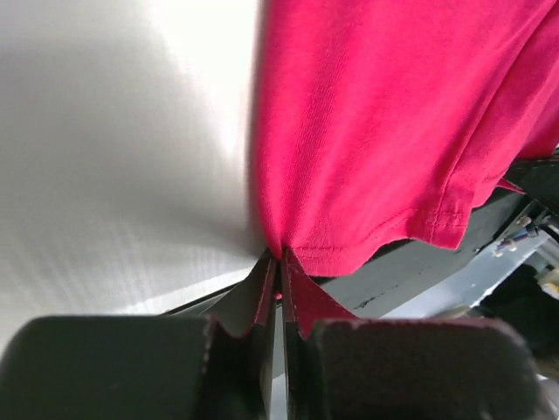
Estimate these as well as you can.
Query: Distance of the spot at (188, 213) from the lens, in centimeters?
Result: It's roughly 10.3 centimeters from the lens.
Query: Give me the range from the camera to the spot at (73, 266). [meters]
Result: It's roughly 0.095 meters from the lens.
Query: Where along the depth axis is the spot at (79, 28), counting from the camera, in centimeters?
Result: About 5.8 centimeters from the camera.
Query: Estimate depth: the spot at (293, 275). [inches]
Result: 4.2 inches or so.
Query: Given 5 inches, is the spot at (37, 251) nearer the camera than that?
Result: Yes
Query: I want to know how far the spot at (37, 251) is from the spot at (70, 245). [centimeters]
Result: Roughly 0.7 centimeters.
